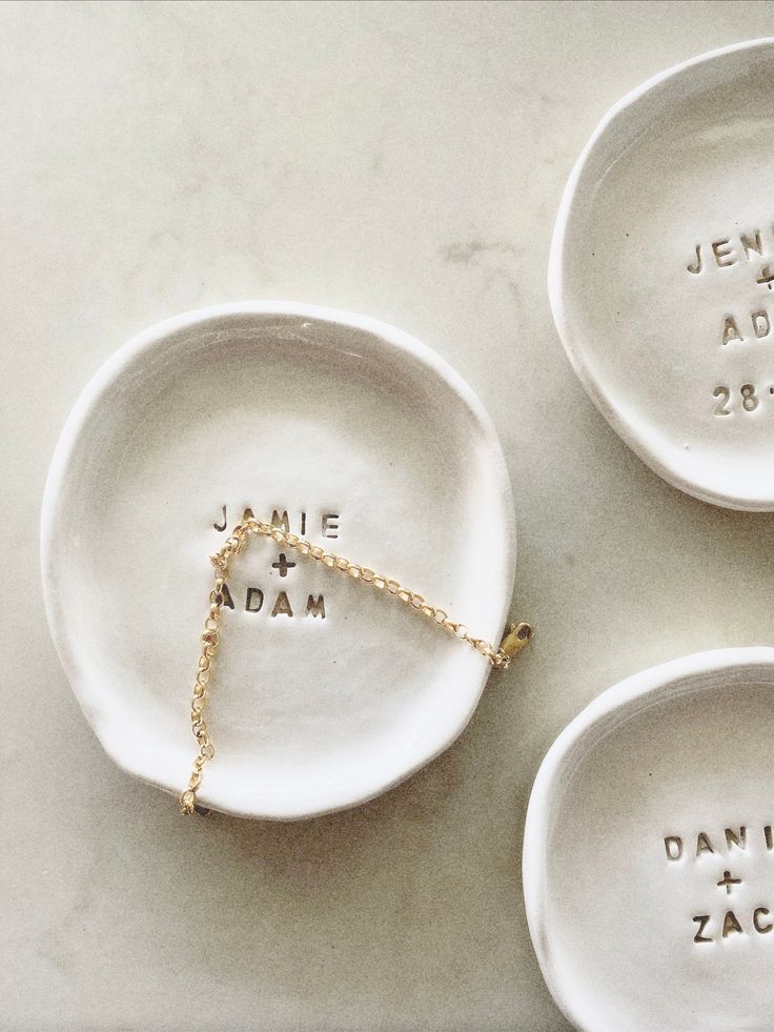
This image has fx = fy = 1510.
Prompt: Quick check: width of the stamped ceramic ring dish at (282, 610)?
[a] 9 cm
[b] 2 cm
[c] 6 cm
[d] 3 cm
Response: a

Prompt: distance camera the stamped ceramic ring dish at (282, 610)
[a] 60 cm
[b] 30 cm
[c] 121 cm
Response: b

Prompt: Work out how far the gold chain bracelet is from the camera's viewpoint.
[a] 10 cm
[b] 17 cm
[c] 6 cm
[d] 29 cm
Response: d

